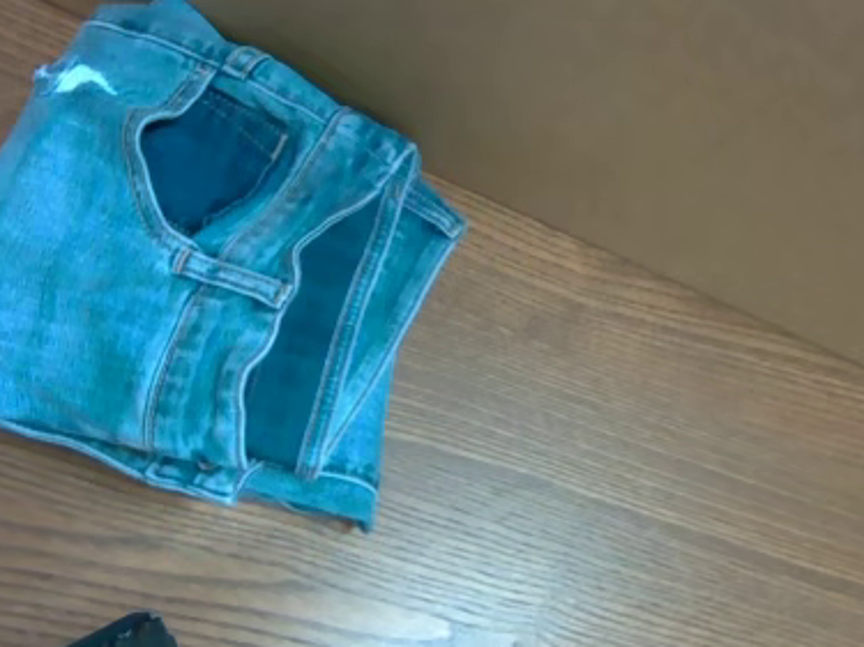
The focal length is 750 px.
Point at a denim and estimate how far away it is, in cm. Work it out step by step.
Location: (196, 245)
Edge pixels: (121, 472), (267, 57)
Size in the image = sqrt((267 - 121)^2 + (472 - 57)^2) = 440 px
Real size: about 20.0 cm
Depth = focal length * real size / size in the image = 750 * 20.0 / 440 = 34.1 cm
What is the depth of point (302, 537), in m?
0.374
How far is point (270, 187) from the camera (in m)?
0.342
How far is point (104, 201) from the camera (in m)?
0.316
